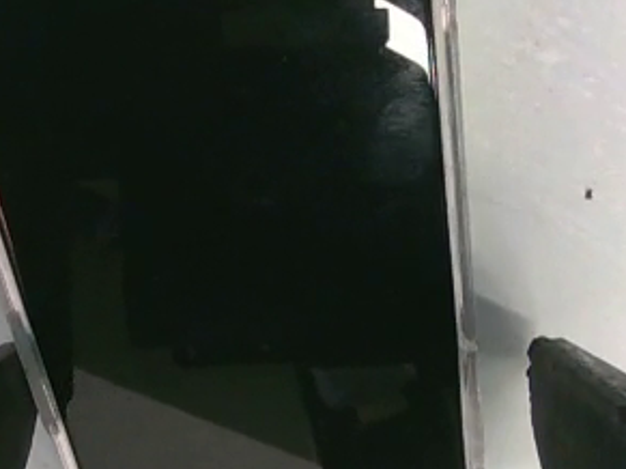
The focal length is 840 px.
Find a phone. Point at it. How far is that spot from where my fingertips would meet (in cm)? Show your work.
Where the fingertips would meet: pixel (278, 360), depth ~ 14.9 cm
Phone: pixel (192, 50), depth ~ 12.1 cm
Ahead = object depth - fingertip depth = 12.1 - 14.9 = -2.8 cm
Right of the fingertips ~ -1.2 cm
Down from the fingertips ~ -4.8 cm
Straight-line distance = sqrt(ahead**2 + right**2 + down**2) = sqrt((-2.8)**2 + (-1.2)**2 + (-4.8)**2) = 5.7 cm
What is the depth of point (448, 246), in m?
0.137
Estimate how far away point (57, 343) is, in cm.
14.1
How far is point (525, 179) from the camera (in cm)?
14.0
